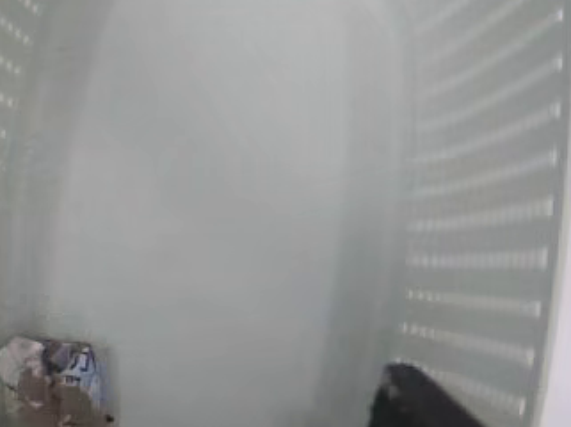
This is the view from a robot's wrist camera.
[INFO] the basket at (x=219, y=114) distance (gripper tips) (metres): 0.175
